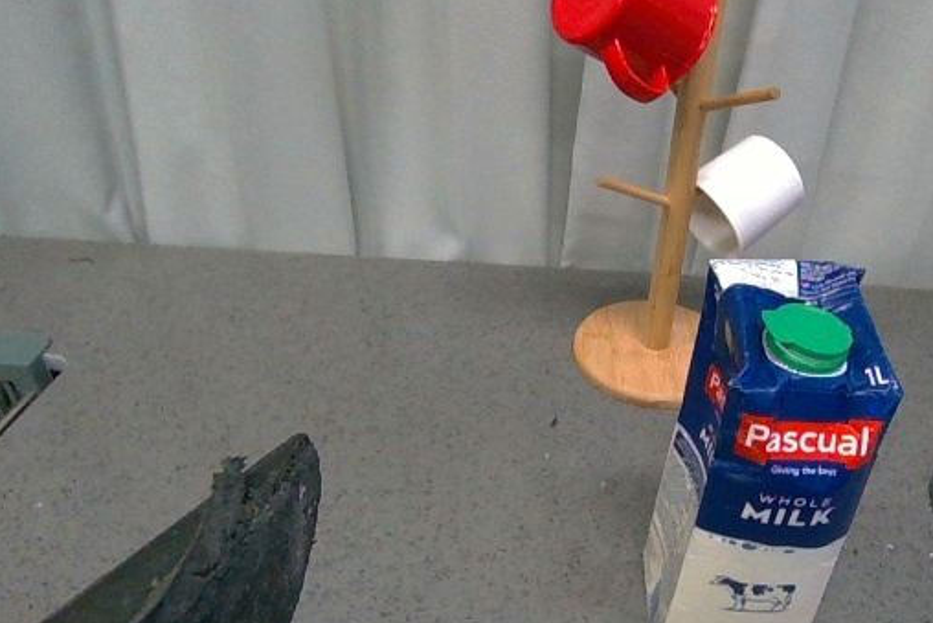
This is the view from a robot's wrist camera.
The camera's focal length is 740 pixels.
Please say if the green cap is on the left or right of the tool. Reply in plain English.
Right!
Please say if the red mug is on the left or right of the tool. Reply in plain English.
Right!
Please say if the white cup located at 750,184 is on the left or right of the tool. Reply in plain English.
Right!
